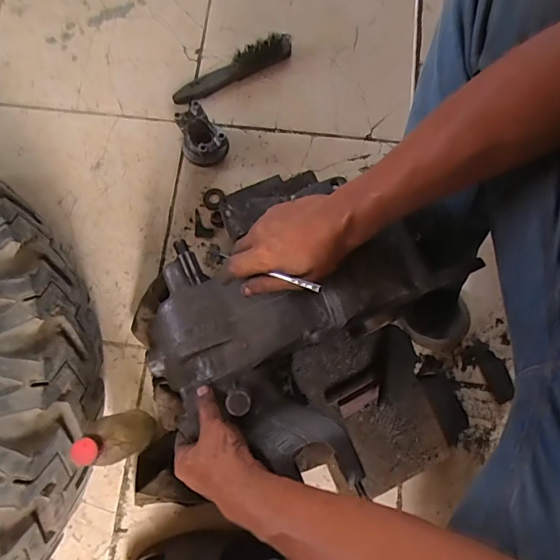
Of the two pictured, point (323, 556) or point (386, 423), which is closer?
point (323, 556)

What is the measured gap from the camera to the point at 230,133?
2.547 feet

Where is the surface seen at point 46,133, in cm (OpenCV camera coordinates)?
(-42.1, -26.4, 80.2)

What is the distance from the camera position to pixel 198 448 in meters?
0.430

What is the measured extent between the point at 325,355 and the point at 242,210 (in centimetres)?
25.4

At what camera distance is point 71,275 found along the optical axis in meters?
0.635

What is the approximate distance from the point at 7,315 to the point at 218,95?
0.527 meters

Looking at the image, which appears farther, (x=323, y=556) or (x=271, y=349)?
(x=271, y=349)

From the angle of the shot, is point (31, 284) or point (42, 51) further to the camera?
point (42, 51)

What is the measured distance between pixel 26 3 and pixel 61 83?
0.197 metres

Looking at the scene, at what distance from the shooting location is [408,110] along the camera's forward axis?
0.876m

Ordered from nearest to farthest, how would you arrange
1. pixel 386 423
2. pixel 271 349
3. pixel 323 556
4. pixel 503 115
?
1. pixel 323 556
2. pixel 503 115
3. pixel 271 349
4. pixel 386 423

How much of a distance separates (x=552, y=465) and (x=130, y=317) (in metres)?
0.586

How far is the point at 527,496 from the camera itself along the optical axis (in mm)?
338

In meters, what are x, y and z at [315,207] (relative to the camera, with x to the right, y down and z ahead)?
(0.036, -0.073, 0.443)

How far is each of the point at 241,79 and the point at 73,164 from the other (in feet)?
1.118

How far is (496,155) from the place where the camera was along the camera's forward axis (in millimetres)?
366

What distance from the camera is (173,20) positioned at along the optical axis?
2.818 feet

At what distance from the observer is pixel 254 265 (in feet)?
1.442

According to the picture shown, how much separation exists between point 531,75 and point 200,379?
422mm

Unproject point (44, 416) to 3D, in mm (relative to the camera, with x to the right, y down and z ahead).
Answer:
(-275, 160, 519)

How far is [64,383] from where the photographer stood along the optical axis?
0.534 meters

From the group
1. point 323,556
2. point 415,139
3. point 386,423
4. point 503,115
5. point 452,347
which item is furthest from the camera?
point 452,347
